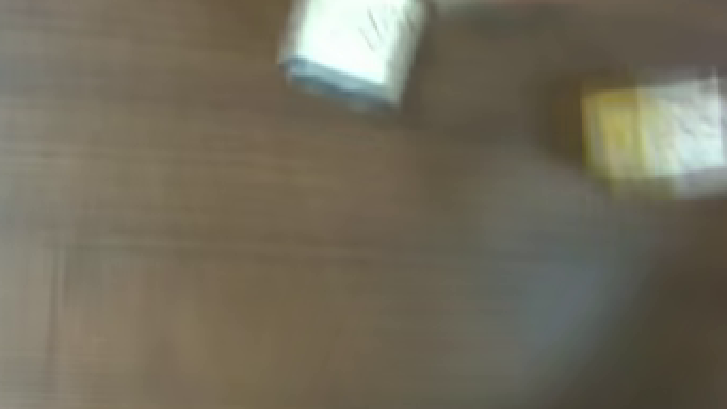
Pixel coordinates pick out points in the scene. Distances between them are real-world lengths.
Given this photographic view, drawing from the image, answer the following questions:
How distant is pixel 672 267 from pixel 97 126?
0.725ft

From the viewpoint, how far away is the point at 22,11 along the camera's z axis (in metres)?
0.209

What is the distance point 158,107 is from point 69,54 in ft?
0.109

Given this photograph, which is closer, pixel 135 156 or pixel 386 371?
pixel 135 156

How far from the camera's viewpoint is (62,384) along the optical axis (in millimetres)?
218

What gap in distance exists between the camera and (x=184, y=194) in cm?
22.8

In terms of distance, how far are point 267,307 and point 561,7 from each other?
0.493ft

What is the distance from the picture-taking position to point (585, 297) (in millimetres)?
276

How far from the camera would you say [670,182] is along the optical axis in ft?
0.933

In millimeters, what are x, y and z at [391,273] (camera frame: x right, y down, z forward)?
(9, 25, 252)

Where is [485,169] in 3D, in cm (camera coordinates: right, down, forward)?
(4.2, -1.2, 26.0)

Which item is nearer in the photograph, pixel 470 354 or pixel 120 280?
pixel 120 280

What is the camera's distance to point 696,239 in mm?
289

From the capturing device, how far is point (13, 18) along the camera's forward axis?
0.683 ft

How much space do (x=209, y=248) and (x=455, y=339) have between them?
9.7 cm

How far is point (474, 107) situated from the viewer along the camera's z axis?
0.258m

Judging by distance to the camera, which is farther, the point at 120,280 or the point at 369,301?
the point at 369,301

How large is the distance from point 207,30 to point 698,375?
231 mm

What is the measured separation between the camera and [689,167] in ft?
0.817

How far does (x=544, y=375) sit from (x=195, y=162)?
154 mm

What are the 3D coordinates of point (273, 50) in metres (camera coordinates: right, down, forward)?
(-0.031, -0.052, 0.234)
